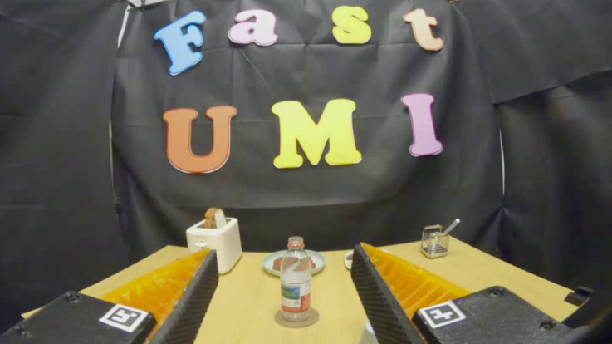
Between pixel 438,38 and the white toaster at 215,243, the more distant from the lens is pixel 438,38.
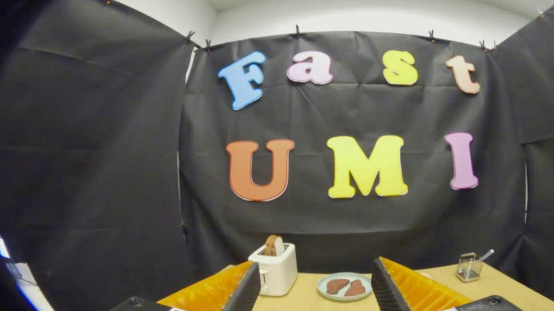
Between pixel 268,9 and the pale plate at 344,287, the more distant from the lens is pixel 268,9.
